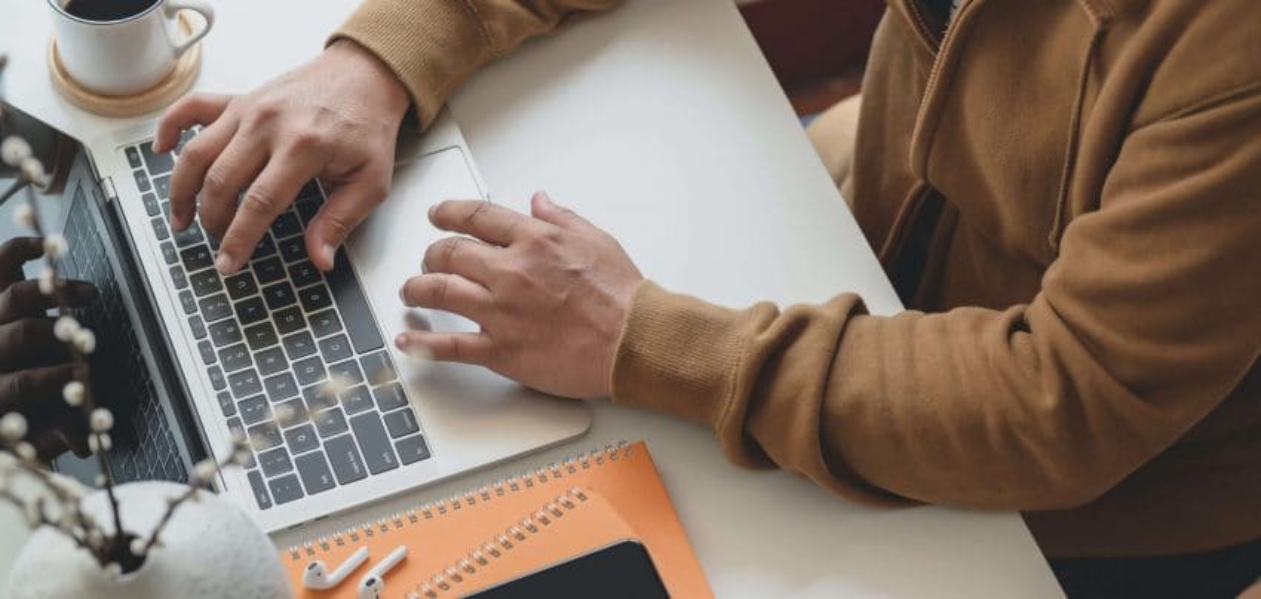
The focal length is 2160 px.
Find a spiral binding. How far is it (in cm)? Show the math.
Location: (462, 500)
Edge pixels: (290, 556), (628, 447)
Span in pixels = √((628 - 290)² + (556 - 447)²) = 355 px
Physical span ≈ 21.7 cm
Distance = focal length · physical span / span in pixels = 2160 · 21.7 / 355 = 132.0 cm
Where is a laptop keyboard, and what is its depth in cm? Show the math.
Location: (288, 349)
Edge pixels: (149, 144), (368, 476)
Span in pixels = √((368 - 149)² + (476 - 144)²) = 398 px
Physical span ≈ 24.9 cm
Distance = focal length · physical span / span in pixels = 2160 · 24.9 / 398 = 135.1 cm
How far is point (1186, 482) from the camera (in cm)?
146.9
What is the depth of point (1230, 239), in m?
1.205
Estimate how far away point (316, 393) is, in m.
1.338
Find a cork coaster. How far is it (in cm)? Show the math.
Location: (131, 101)
Edge pixels: (60, 92), (199, 71)
Span in pixels = √((199 - 60)² + (92 - 71)²) = 141 px
Physical span ≈ 9.5 cm
Distance = focal length · physical span / span in pixels = 2160 · 9.5 / 141 = 145.5 cm
